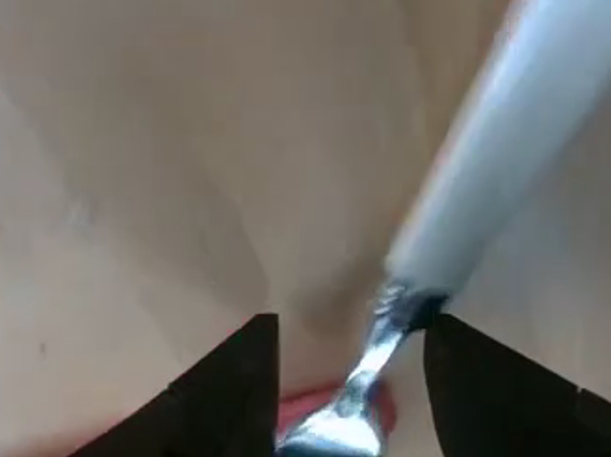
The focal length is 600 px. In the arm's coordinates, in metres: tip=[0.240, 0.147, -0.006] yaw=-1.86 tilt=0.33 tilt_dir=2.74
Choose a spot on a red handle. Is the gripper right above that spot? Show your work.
Red handle: pixel (311, 404)
Spot straight below the gripper: (359, 317)
Gap right in the picture ≈ -0.010 m
Gap up in the picture ≈ -0.021 m
Picture right, in the arm's axes = (cos(yaw), sin(yaw)) = (cos(-1.86), sin(-1.86)) = (-0.285, -0.958)
Picture up, in the arm's axes = (-sin(yaw), cos(yaw)) = (0.958, -0.285)
Move = gap right × picture right + gap up × picture up = -0.010 × (-0.285, -0.958) + (-0.021) × (0.958, -0.285) = (-0.017, 0.016) m
Target = tip + move = (0.240, 0.147) + (-0.017, 0.016) = (0.223, 0.163) m
Distance to move = √((-0.017)² + 0.016²) = 0.023 m
Lined up (within 0.02 m)? 0.023 ≥ 0.02, so no
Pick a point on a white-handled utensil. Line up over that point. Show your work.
White-handled utensil: pixel (545, 84)
Spot straight below the gripper: (359, 317)
Gap right in the picture ≈ 0.023 m
Gap up in the picture ≈ 0.050 m
Picture right, in the arm's axes = (cos(yaw), sin(yaw)) = (cos(-1.86), sin(-1.86)) = (-0.285, -0.958)
Picture up, in the arm's axes = (-sin(yaw), cos(yaw)) = (0.958, -0.285)
Move = gap right × picture right + gap up × picture up = 0.023 × (-0.285, -0.958) + 0.050 × (0.958, -0.285) = (0.041, -0.036) m
Target = tip + move = (0.240, 0.147) + (0.041, -0.036) = (0.281, 0.111) m
Distance to move = √(0.041² + (-0.036)²) = 0.055 m
Lined up to begin with (within 0.02 m)? 0.055 ≥ 0.02, so no
